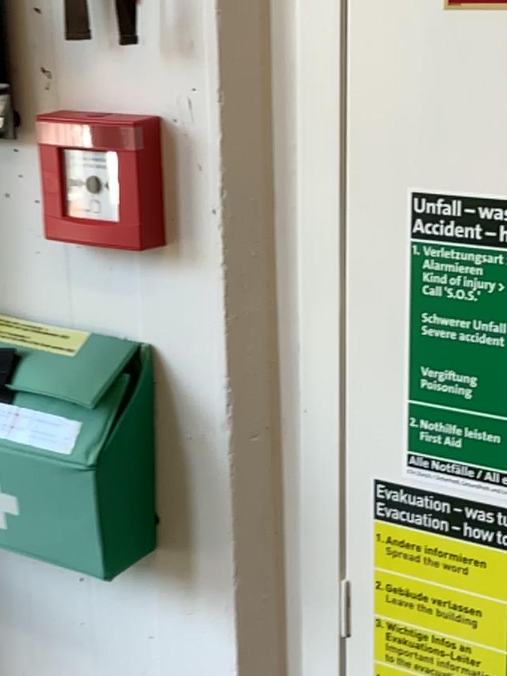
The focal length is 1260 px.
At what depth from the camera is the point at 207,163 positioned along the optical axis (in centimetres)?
125

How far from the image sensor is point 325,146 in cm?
121

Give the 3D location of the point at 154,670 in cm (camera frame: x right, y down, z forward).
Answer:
(-12, 39, 149)

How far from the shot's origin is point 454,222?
116cm

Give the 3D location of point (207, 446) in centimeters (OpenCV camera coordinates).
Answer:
(-5, 12, 135)

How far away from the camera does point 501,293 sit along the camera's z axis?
1.15 metres

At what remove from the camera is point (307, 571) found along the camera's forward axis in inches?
53.8

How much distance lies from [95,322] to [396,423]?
362mm

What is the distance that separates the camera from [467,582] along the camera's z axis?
1.26 meters

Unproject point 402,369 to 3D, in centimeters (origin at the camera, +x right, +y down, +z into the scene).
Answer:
(15, 3, 124)

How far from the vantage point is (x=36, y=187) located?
4.57 ft

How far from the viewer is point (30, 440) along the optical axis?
1359 mm

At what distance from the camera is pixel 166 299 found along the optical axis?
1334 millimetres
